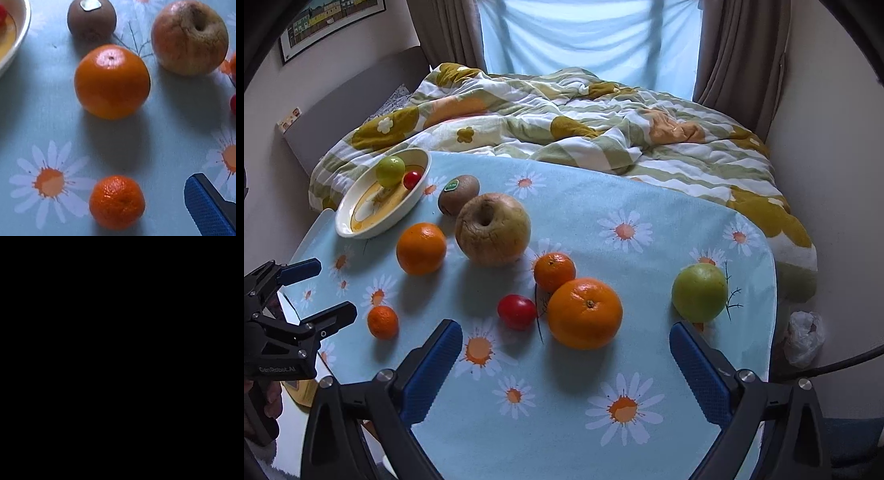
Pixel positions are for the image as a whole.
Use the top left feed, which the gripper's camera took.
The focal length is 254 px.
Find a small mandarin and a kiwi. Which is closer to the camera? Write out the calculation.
Small mandarin: pixel (117, 202), depth ≈ 14.4 cm
Kiwi: pixel (91, 19), depth ≈ 22.9 cm
Compare the depths: 14.4 < 22.9
Closer to the camera: small mandarin
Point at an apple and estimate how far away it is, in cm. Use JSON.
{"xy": [190, 37], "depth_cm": 18.5}
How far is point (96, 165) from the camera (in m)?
0.188
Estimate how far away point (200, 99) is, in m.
0.218
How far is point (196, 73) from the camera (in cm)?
20.4
